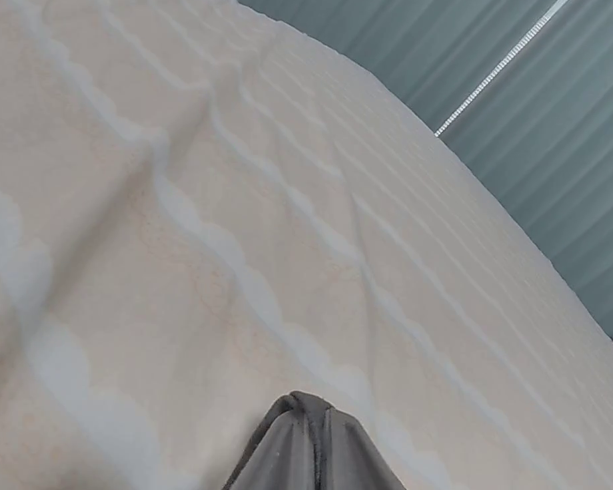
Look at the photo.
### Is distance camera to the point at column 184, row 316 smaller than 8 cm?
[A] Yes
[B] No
[B] No

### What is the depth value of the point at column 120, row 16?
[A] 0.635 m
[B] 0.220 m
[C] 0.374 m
[B] 0.220 m

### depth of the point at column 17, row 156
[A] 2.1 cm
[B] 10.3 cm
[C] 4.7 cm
[B] 10.3 cm

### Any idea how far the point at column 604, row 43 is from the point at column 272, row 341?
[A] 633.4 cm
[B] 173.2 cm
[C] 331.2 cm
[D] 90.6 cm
[B] 173.2 cm

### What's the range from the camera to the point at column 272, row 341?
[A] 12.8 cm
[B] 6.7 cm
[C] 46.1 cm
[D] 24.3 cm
[A] 12.8 cm

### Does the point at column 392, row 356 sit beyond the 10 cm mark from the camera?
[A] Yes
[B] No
[A] Yes

